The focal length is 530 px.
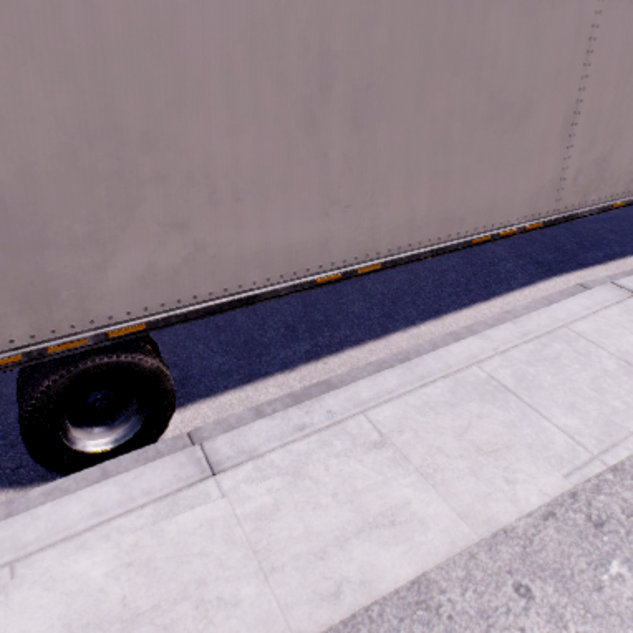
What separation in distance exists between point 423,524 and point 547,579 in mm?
736

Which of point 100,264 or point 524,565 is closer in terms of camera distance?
point 524,565

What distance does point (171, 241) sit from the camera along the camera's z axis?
373cm

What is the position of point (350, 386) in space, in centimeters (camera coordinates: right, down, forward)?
(30, 58, 472)

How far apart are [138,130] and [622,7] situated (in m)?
4.82

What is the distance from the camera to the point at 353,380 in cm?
513

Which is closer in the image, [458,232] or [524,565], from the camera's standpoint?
[524,565]

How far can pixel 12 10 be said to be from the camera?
2.64 m

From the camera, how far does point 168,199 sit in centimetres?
357

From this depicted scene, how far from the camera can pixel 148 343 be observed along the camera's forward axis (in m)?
4.46

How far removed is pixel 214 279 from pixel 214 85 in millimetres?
1428

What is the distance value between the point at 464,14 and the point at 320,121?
1538 mm

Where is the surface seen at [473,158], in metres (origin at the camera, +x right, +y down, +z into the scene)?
(1.47, -1.49, 4.76)

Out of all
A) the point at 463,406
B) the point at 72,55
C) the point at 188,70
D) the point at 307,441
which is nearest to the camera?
the point at 72,55

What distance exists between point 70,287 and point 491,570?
3075 millimetres

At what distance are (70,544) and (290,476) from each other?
1.40m

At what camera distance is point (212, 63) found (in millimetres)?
3249

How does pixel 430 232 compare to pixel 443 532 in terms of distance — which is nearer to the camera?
pixel 443 532

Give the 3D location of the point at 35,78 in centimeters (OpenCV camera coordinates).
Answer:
(-157, -134, 285)

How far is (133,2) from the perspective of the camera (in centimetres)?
287

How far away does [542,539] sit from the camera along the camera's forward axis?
3.37 meters

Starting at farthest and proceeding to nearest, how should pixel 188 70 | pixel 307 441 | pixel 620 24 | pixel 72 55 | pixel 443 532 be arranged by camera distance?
pixel 620 24 > pixel 307 441 > pixel 443 532 > pixel 188 70 > pixel 72 55

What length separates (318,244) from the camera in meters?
4.38
